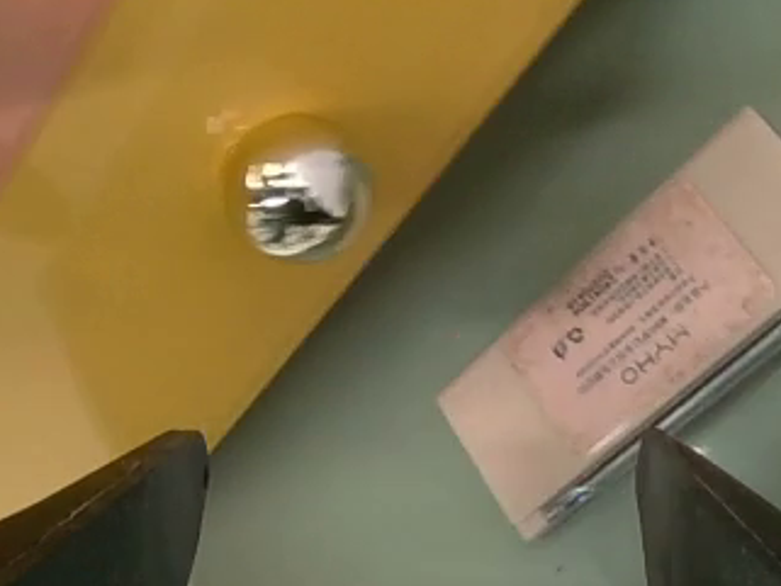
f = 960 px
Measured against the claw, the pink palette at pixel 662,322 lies right.
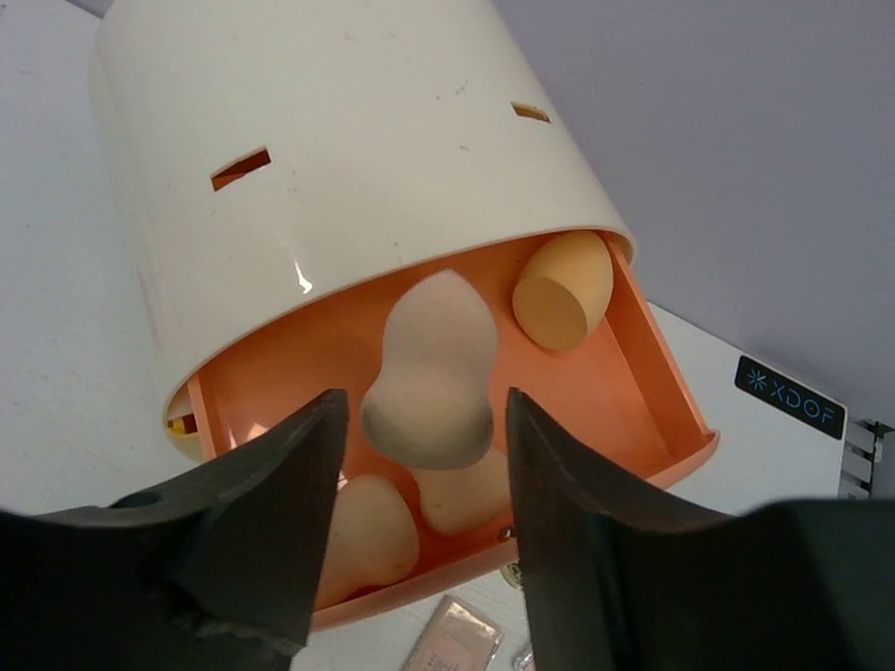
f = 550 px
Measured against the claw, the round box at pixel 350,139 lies left.
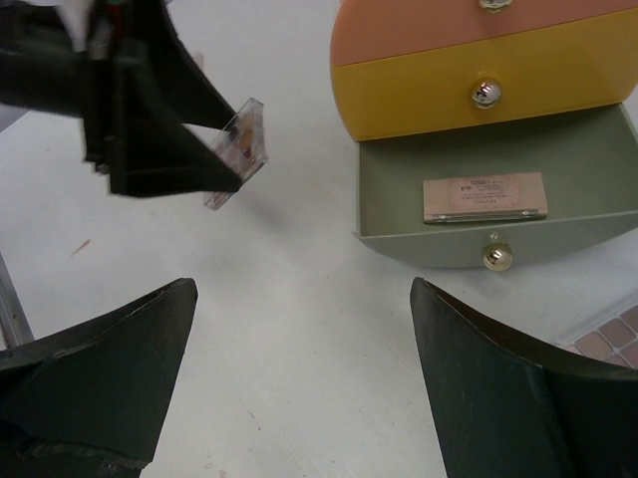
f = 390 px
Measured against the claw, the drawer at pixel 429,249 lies right.
